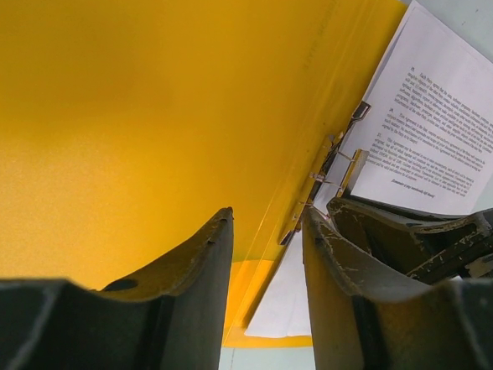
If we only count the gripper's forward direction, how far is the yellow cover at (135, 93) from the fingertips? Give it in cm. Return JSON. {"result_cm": 7.8}
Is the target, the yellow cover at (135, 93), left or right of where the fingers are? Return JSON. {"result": "left"}
